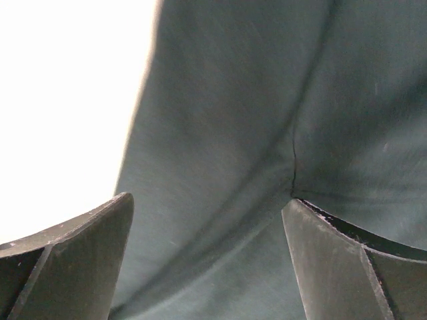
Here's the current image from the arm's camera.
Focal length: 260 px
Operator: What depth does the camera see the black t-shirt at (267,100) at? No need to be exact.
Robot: 140 millimeters
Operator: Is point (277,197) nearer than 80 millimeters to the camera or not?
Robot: no
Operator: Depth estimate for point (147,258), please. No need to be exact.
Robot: 242 millimeters
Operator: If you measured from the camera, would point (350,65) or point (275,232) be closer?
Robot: point (350,65)
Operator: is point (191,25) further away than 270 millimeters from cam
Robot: no
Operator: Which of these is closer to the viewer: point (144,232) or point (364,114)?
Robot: point (364,114)
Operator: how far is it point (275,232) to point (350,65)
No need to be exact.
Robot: 113 millimeters
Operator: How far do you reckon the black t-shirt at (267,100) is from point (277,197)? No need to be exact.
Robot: 62 millimeters
